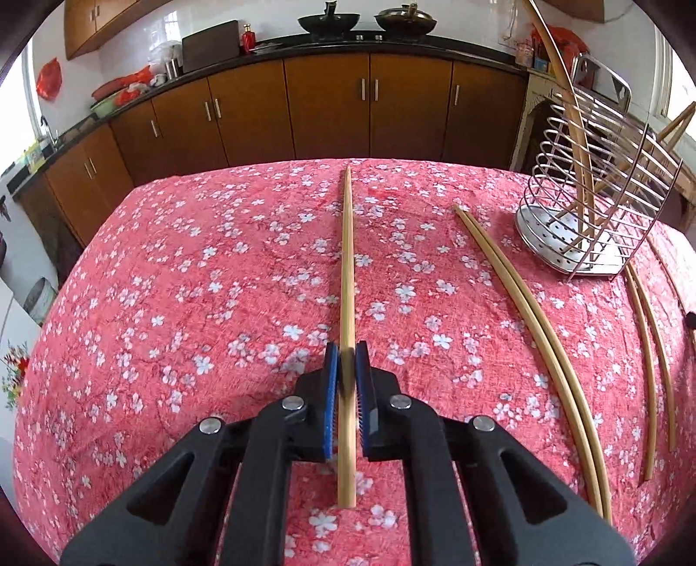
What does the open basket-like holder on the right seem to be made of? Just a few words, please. Shiny metal wire
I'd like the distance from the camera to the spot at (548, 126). The depth at the spot at (548, 126) is 34.0 inches.
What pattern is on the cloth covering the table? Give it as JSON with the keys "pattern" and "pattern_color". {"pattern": "small flowers", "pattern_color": "white"}
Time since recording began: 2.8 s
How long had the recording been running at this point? The recording had been running for 2.8 s.
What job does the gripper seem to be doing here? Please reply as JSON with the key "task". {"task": "picking up chopsticks, probably to put them in the wire holder"}
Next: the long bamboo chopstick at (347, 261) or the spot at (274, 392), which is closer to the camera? Measured from the camera, the closer of the long bamboo chopstick at (347, 261) and the spot at (274, 392) is the spot at (274, 392).
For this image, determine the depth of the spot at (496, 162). The camera sees the spot at (496, 162) at a depth of 47.8 inches.
